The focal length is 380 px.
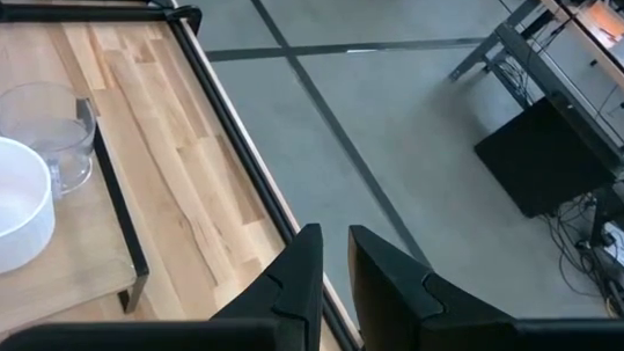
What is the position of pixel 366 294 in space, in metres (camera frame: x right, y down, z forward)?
(0.013, 0.028, 0.090)

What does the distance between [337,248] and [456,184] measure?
40.79 inches

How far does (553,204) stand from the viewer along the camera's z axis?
2.298m

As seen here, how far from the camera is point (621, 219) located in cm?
272.4

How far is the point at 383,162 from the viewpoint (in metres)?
2.118

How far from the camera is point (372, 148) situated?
7.025 ft

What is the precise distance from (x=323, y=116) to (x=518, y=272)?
1415 mm

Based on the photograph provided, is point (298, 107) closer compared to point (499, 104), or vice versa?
point (298, 107)

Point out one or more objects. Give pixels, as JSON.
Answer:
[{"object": "clear glass", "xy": [45, 132]}]

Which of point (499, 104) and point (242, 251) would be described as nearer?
point (242, 251)

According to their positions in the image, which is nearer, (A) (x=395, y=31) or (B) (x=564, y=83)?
(B) (x=564, y=83)

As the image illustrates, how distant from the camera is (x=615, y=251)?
2447 mm

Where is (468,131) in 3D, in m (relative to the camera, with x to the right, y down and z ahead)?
(1.114, -0.314, 2.702)

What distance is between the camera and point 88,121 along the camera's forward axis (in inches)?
14.34

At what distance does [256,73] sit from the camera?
2028 millimetres

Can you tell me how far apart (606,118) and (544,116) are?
99.1 centimetres

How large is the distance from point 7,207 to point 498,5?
16.736 ft

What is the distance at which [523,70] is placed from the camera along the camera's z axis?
251.1cm
